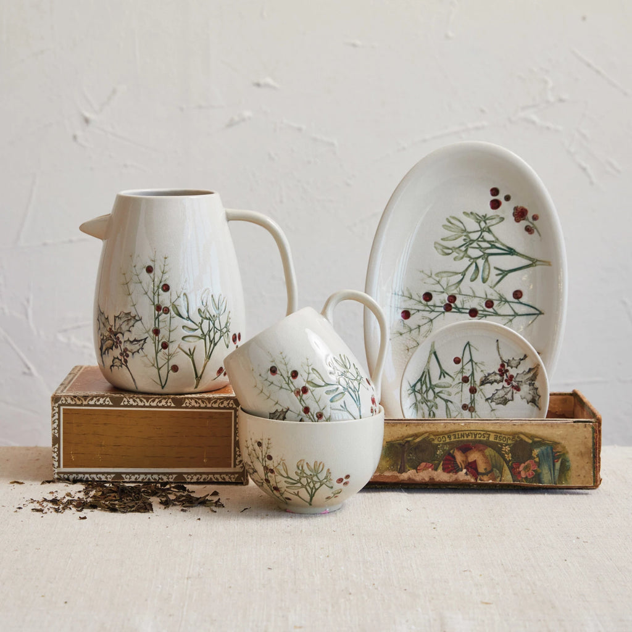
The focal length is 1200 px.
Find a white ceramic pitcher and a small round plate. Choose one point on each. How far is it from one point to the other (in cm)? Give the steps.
White ceramic pitcher: pixel (170, 289), depth ~ 110.1 cm
Small round plate: pixel (475, 374), depth ~ 118.3 cm
Difference in the image plane ~ 30.2 cm
Depth difference = 118.3 - 110.1 = 8.2 cm
Total distance = sqrt(difference in the image plane**2 + depth difference**2) = sqrt(30.2**2 + 8.2**2) = 31.3 cm
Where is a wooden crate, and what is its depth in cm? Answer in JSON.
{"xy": [496, 449], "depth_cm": 110.8}
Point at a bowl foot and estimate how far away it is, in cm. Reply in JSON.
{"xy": [311, 509], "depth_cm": 106.4}
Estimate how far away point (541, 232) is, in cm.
119.1
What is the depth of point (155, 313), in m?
1.103
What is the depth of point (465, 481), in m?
1.118
